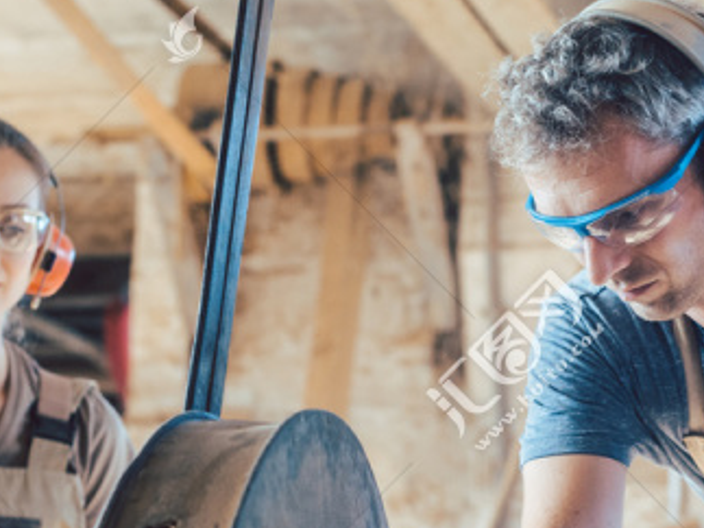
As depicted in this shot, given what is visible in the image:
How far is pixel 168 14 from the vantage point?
7.19 m

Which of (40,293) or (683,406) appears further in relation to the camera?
(40,293)

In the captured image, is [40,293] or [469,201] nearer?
[40,293]

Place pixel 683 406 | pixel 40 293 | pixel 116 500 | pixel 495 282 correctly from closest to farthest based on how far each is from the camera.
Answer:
pixel 116 500 < pixel 683 406 < pixel 40 293 < pixel 495 282

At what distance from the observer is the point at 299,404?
6.82 m

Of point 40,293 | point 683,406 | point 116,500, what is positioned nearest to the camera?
point 116,500

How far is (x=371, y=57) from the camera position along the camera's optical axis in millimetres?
7240

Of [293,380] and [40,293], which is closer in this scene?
[40,293]

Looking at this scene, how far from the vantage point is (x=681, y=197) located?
1989 millimetres

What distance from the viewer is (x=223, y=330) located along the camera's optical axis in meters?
1.66

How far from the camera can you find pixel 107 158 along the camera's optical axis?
24.9 feet

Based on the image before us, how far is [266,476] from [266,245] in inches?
226

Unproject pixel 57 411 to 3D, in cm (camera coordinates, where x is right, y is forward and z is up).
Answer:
(-45, 275, -23)

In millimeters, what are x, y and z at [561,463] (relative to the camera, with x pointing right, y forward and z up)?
(253, 2110, -242)

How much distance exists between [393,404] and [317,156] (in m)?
1.05

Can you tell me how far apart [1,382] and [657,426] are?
1.08 m

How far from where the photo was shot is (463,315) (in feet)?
22.7

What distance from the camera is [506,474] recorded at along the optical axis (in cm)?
609

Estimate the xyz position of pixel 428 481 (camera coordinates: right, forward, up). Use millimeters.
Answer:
(300, 6895, -855)

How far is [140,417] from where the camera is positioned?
7.05 m

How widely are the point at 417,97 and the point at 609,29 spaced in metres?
5.13

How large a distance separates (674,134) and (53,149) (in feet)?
19.2

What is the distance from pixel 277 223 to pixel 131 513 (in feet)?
18.8
